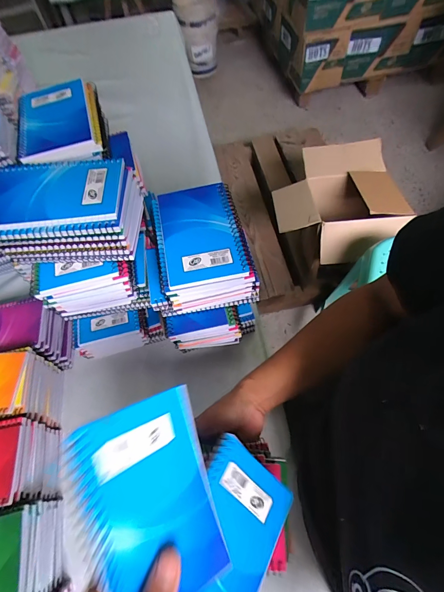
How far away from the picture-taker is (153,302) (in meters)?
0.362

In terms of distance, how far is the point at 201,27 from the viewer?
2.147 m

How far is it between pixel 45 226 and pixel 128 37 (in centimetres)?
112.2

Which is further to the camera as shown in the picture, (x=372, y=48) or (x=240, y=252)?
(x=372, y=48)

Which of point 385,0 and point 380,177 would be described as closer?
point 380,177

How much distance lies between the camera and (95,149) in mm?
339

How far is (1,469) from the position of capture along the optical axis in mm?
351

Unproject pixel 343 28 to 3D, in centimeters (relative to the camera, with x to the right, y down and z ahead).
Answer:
(67.6, -149.1, 169.5)

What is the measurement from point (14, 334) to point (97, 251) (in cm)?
25.8

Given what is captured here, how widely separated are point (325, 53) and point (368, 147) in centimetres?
108.9

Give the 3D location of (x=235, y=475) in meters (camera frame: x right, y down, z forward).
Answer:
(0.011, 0.148, 0.251)

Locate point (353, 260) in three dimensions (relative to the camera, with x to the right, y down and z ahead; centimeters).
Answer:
(44.1, -12.0, 102.0)

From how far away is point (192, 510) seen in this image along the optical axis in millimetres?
212

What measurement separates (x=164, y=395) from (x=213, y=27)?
275.7 centimetres

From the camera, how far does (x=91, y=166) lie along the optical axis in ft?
1.030

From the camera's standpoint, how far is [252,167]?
166.3cm

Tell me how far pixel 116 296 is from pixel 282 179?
1.376 meters

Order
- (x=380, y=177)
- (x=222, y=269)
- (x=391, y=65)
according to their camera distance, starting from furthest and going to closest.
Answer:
(x=391, y=65)
(x=380, y=177)
(x=222, y=269)

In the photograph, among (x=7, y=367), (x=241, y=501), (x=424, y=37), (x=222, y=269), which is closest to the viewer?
(x=241, y=501)

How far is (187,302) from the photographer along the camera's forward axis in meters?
0.330

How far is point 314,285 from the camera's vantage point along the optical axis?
1211 millimetres

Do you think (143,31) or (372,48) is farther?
(372,48)

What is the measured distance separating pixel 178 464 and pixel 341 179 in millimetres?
1207
